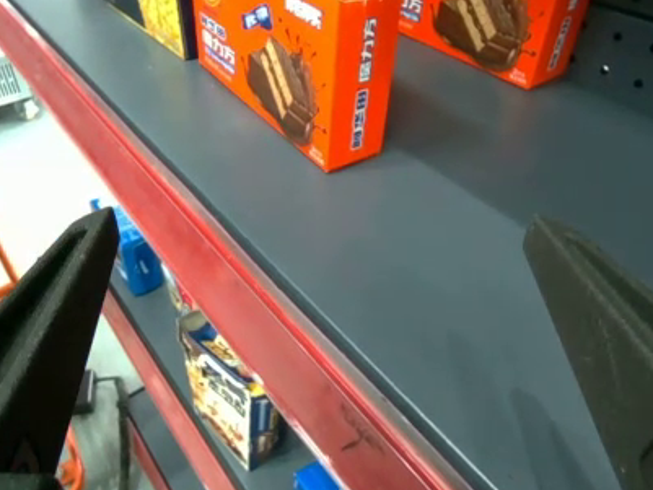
Question: Give the depth of the surface at column 414, row 323 relative to the camera. Answer in cm. No need to be exact.
Answer: 23

Question: Which is the closer of the two, the surface at column 280, row 197 or the surface at column 500, row 318?
Answer: surface at column 500, row 318

Question: What is the distance between the camera and the shelf @ column 453, row 277? Answer in cm. No need to be exact.
Answer: 24

Question: which is nearer, the surface at column 346, row 288 or the surface at column 360, row 98
Answer: surface at column 346, row 288

Question: Quick one: depth of the surface at column 448, row 254? Answer in cm. No need to be exact.
Answer: 25

Question: How far is the surface at column 280, row 197 to the shelf @ column 453, row 277? Answer in cm. No need to be exact.
Answer: 10

Question: Work out how far the surface at column 479, row 245 is from the camera's viewpoint. Answer in cm. No need to be exact.
Answer: 26

